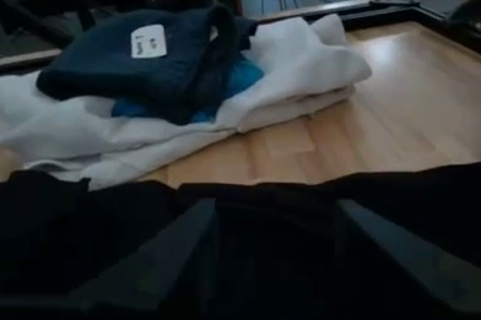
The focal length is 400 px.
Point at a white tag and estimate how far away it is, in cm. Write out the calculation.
Location: (150, 45)
Edges: (131, 41), (165, 41)
Span in the image = 165 − 131 = 34 px
True span ≈ 3.6 cm
Distance = focal length × true span / span in the image = 400 × 3.6 / 34 = 42.4 cm
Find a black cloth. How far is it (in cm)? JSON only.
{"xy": [177, 82], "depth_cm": 34.4}
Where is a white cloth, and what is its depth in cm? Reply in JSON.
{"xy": [70, 141], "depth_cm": 34.3}
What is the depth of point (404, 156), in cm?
32.8
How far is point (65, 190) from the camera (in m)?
0.301
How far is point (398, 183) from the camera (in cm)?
29.6
